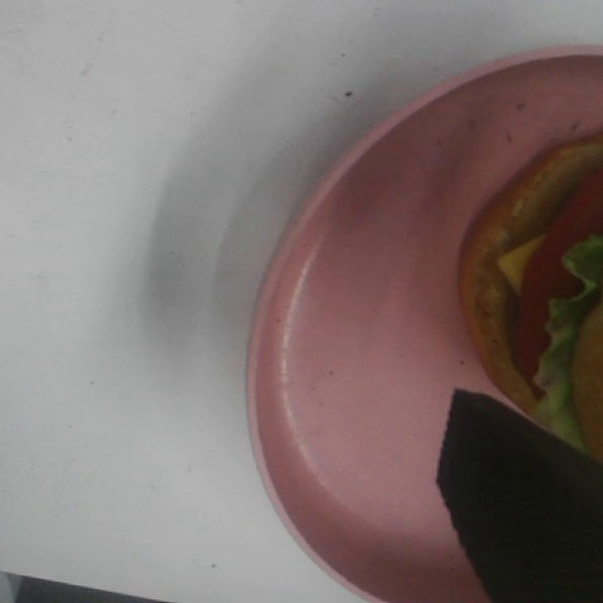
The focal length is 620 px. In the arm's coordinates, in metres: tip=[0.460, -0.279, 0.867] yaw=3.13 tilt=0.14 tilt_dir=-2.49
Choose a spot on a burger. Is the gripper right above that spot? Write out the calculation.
Burger: pixel (537, 266)
Spot straight below the gripper: (171, 277)
Error right in the image ≈ 0.105 m
Error up in the image ≈ 0.015 m
Image right, in the arm's axes = (cos(yaw), sin(yaw)) = (cos(3.13), sin(3.13)) = (-1.000, 0.012)
Image up, in the arm's axes = (-sin(yaw), cos(yaw)) = (-0.012, -1.000)
Move = error right × image right + error up × image up = 0.105 × (-1.000, 0.012) + 0.015 × (-0.012, -1.000) = (-0.105, -0.014) m
Target = tip + move = (0.460, -0.279) + (-0.105, -0.014) = (0.355, -0.293) m
Length of the move = √((-0.105)² + (-0.014)²) = 0.106 m
Lined up (within 0.02 m)? 0.106 ≥ 0.02, so no
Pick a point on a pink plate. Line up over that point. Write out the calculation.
Pink plate: pixel (361, 351)
Spot straight below the gripper: (171, 277)
Error right in the image ≈ 0.073 m
Error up in the image ≈ -0.030 m
Image right, in the arm's axes = (cos(yaw), sin(yaw)) = (cos(3.13), sin(3.13)) = (-1.000, 0.012)
Image up, in the arm's axes = (-sin(yaw), cos(yaw)) = (-0.012, -1.000)
Move = error right × image right + error up × image up = 0.073 × (-1.000, 0.012) + (-0.030) × (-0.012, -1.000) = (-0.073, 0.031) m
Target = tip + move = (0.460, -0.279) + (-0.073, 0.031) = (0.387, -0.248) m
Length of the move = √((-0.073)² + 0.031²) = 0.079 m
Already lined up (within 0.02 m)? 0.079 ≥ 0.02, so no
